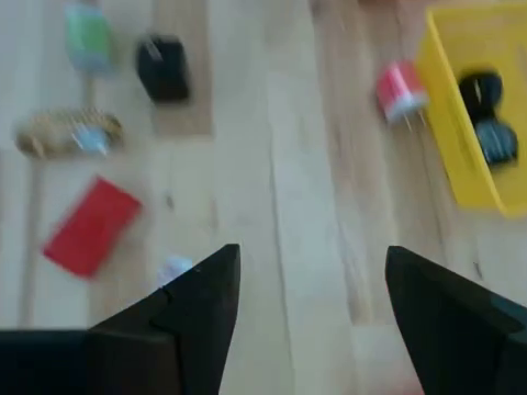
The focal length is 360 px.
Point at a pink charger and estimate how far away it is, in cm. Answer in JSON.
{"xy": [403, 98], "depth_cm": 26.3}
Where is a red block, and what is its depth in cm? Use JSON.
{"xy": [78, 247], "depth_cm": 23.1}
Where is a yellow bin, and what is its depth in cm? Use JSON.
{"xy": [517, 37], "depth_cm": 28.7}
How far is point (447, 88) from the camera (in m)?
0.242
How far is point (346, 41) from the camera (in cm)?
30.5
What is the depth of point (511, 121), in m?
0.299
